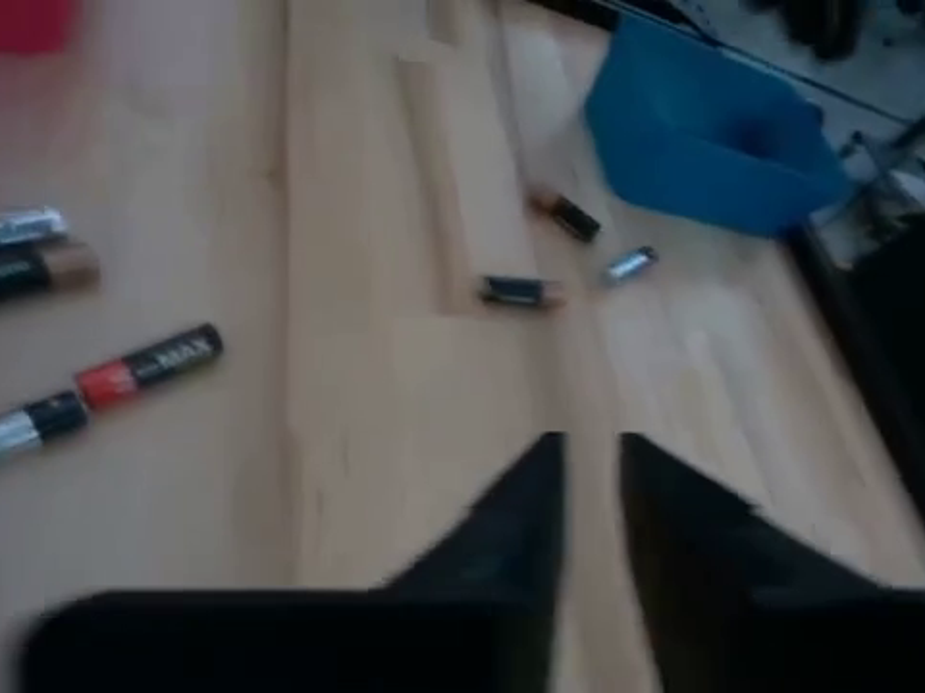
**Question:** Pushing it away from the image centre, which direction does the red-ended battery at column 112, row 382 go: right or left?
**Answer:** left

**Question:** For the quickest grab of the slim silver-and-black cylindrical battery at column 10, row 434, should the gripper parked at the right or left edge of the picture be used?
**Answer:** left

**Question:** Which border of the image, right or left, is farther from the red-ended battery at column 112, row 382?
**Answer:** right

